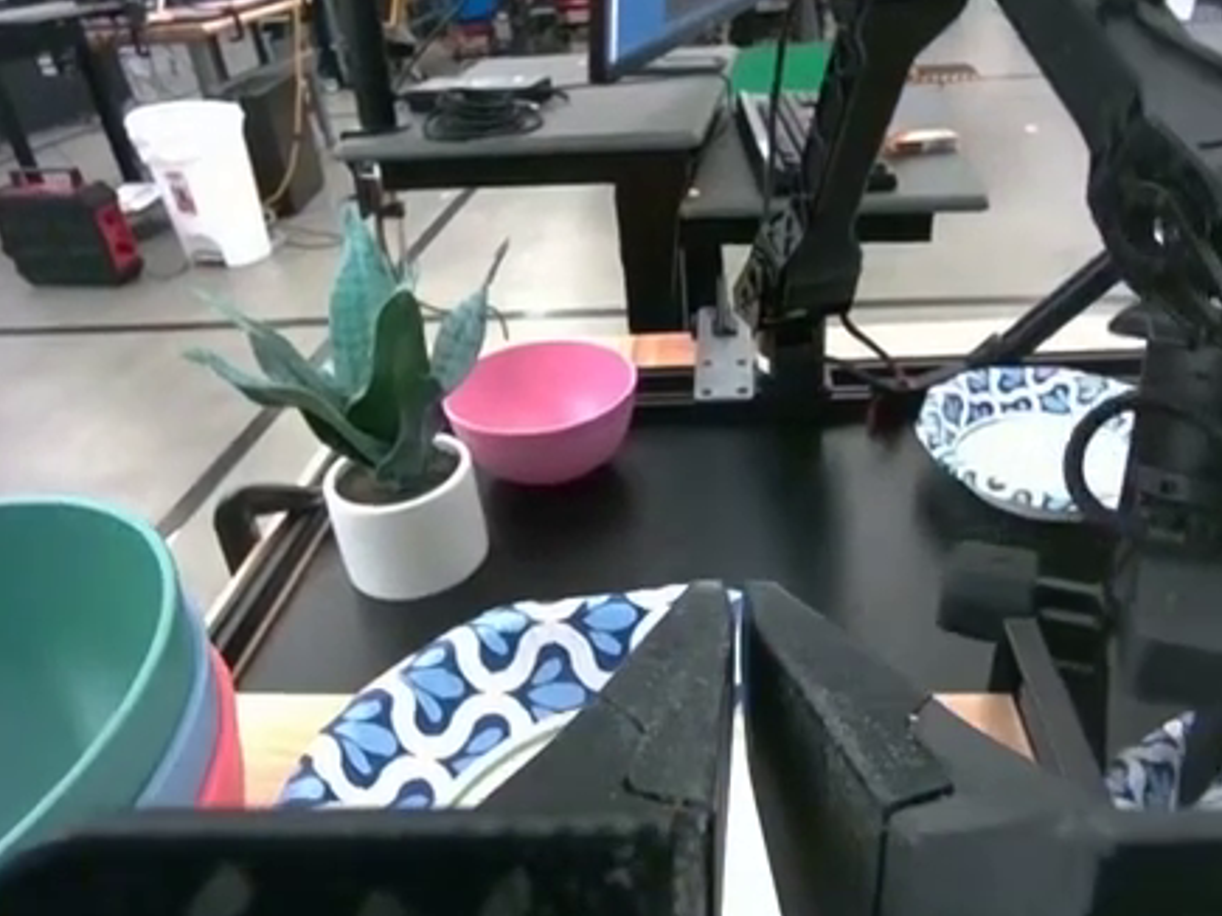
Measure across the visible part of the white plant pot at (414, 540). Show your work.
Actual size ≈ 9.5 cm
Edges: (334, 539), (479, 505)
Size in the image = sqrt((479 - 334)^2 + (539 - 505)^2) = 149 px
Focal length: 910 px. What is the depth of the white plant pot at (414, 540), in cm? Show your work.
Depth = focal length * actual size / size in the image = 910 * 9.5 / 149 = 58.0 cm
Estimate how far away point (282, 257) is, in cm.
380.1
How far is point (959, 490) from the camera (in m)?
0.66
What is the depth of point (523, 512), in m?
0.68
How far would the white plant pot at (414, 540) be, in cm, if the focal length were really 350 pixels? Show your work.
Depth = focal length * actual size / size in the image = 350 * 9.5 / 149 = 22.3 cm
